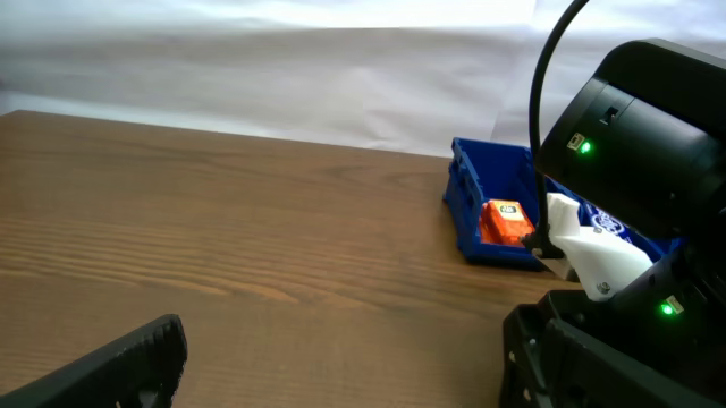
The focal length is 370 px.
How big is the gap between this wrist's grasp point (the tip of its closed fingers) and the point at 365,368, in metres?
0.20

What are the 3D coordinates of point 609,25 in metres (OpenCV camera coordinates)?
(0.364, -0.257, 0.520)

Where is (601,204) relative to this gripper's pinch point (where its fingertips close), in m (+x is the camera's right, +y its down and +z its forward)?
(0.101, -0.036, 0.053)

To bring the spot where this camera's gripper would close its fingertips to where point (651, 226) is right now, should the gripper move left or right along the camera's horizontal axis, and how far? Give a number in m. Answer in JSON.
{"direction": "right", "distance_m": 0.113}

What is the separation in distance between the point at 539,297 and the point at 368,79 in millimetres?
385

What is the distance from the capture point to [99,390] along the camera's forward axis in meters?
0.07

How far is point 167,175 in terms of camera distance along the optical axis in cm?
47.4

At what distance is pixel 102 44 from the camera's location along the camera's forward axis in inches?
21.50

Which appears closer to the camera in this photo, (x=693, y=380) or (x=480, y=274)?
(x=693, y=380)

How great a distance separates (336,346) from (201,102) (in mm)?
470

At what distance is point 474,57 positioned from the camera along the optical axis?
0.54m

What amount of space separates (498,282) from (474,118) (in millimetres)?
319

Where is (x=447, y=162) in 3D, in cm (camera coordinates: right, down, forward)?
(15.2, -7.0, 60.4)

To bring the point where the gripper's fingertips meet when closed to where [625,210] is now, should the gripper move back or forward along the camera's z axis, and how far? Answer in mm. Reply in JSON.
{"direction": "forward", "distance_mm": 46}

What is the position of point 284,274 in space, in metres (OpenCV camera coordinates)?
(-0.066, 0.066, 0.346)

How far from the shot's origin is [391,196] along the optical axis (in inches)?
19.37

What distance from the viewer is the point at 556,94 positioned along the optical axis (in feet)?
1.88

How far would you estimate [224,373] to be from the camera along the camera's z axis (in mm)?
256

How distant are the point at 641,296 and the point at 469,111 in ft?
1.53

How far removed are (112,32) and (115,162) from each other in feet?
0.68

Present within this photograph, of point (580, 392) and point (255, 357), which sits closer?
point (580, 392)

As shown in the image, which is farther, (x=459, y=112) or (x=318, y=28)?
(x=459, y=112)

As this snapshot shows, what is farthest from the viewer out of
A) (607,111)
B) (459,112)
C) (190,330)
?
(459,112)

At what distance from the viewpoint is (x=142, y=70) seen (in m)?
0.56

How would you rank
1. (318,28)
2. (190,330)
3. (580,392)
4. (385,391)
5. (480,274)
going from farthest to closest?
(318,28), (480,274), (190,330), (385,391), (580,392)

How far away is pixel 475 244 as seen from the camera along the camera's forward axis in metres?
0.37

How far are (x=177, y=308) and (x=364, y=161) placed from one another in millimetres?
353
